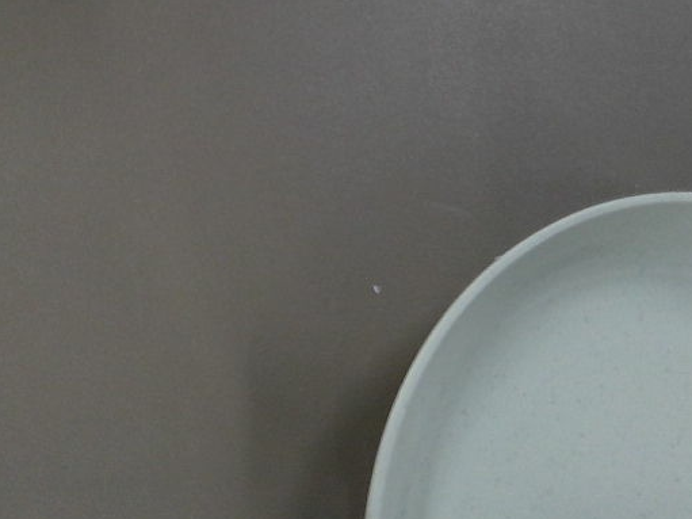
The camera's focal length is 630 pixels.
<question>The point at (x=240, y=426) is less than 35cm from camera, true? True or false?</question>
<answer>true</answer>
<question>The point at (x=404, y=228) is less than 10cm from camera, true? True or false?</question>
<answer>false</answer>
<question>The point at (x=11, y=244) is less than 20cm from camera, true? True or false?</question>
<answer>true</answer>
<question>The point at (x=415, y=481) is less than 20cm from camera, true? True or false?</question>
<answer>true</answer>
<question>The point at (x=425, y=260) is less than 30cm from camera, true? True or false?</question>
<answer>true</answer>
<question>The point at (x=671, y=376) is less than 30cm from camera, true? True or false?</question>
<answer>true</answer>
